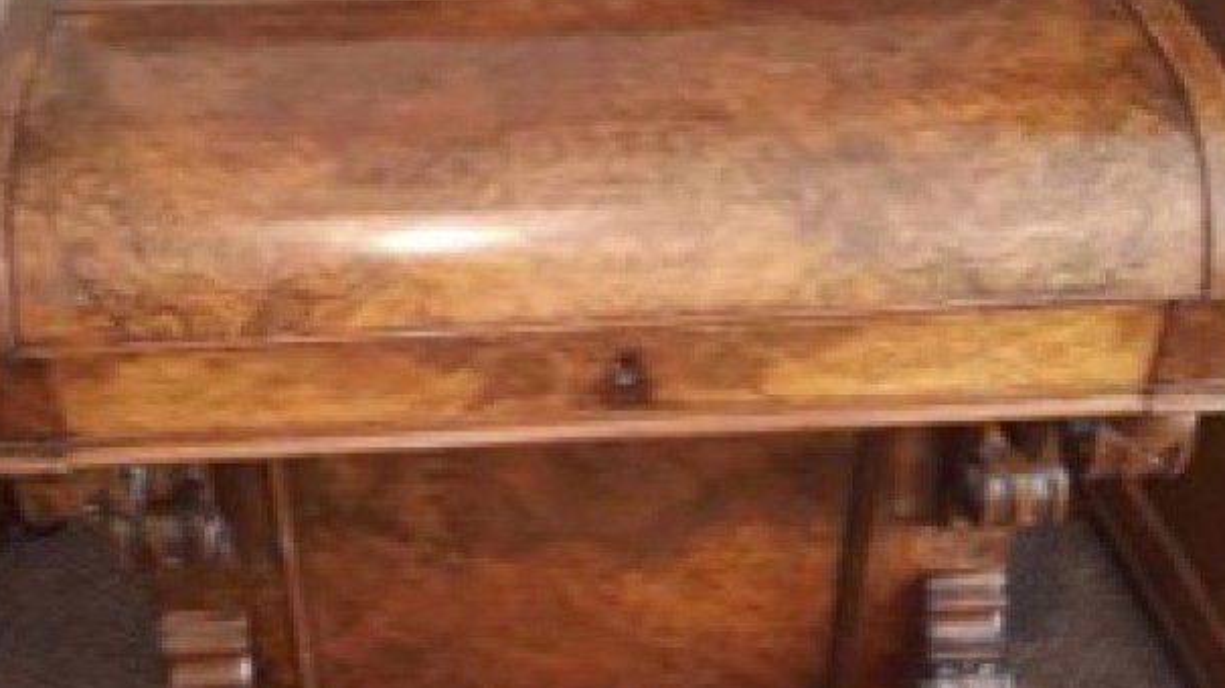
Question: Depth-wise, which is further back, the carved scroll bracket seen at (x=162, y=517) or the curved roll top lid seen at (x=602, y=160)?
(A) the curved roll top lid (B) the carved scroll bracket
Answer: B

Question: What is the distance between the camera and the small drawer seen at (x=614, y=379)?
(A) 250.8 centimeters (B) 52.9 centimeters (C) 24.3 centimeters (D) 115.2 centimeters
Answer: D

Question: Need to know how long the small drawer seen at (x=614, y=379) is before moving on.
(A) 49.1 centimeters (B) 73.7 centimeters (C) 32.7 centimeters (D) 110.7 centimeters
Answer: A

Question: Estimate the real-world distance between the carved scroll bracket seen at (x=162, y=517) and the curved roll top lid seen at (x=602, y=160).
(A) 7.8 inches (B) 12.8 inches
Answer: B

